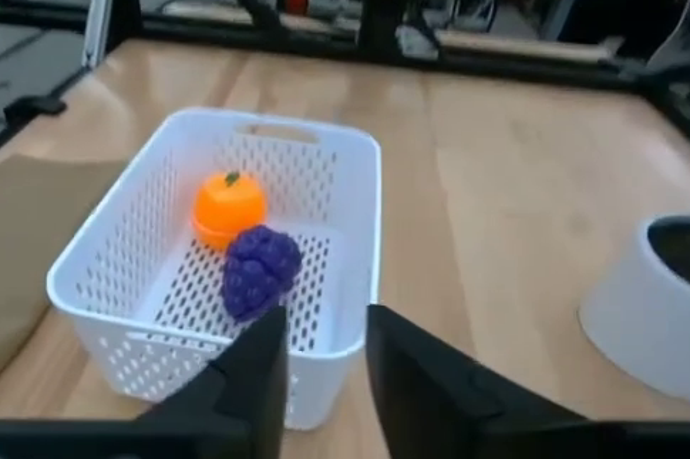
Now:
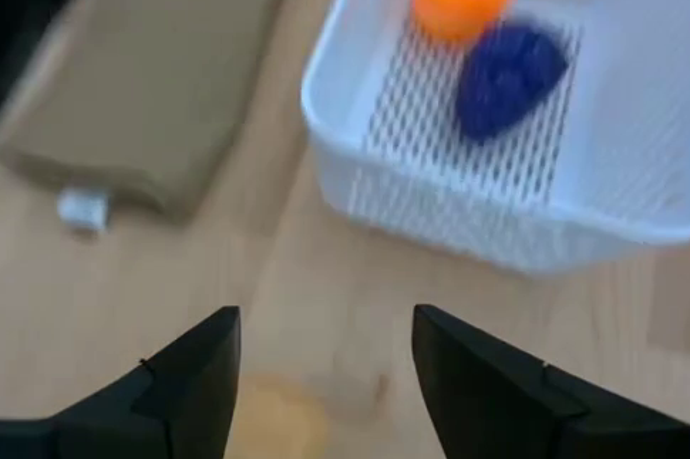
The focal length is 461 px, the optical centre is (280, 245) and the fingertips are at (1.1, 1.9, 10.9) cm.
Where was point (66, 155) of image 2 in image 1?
out of view
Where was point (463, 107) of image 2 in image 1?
[224, 291]
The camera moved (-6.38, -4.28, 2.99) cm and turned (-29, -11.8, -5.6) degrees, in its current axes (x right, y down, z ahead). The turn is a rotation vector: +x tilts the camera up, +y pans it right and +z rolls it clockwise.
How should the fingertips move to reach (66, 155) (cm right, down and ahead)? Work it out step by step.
In image 1: out of view, so can't triangulate
Depth ~ 24.9 cm
Right of the camera = (x - centre x) * depth / focal length = (66 - 280) * 24.9 / 461 = -11.6 cm
Down from the camera = (y - centre y) * depth / focal length = (155 - 245) * 24.9 / 461 = -4.9 cm
From the fingertips = (right, down, depth) - fingertips = (-11.6, -4.9, 24.9) - (1.1, 1.9, 10.9) = (-12.7, -6.8, 14.0) cm
Between the fingers? no
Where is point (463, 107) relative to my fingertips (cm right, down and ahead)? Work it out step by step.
In image 1: (224, 291)
Lens distortion: small
Corrected for the turn = (224, 291) rotated by (29, 11.8, 5.6) degrees = (328, 45)
Shift in x = 328 - 463 = -135 px
Pixels from centre = 328 - 280 = 48 px
Depth = (focal length * move right - pixels from centre * move ahead) / shift = (461 * (-6.38) - 48 * 2.99) / (-135) = (-2941.18 - 143.52) / (-135) = -3084.7 / (-135) = 22.8 cm
Right of the camera = (x - centre x) * depth / focal length = (463 - 280) * 22.8 / 461 = 9.1 cm
Down from the camera = (y - centre y) * depth / focal length = (107 - 245) * 22.8 / 461 = -6.8 cm
From the fingertips = (right, down, depth) - fingertips = (9.1, -6.8, 22.8) - (1.1, 1.9, 10.9) = (8.0, -8.7, 11.9) cm
Between the fingers? no
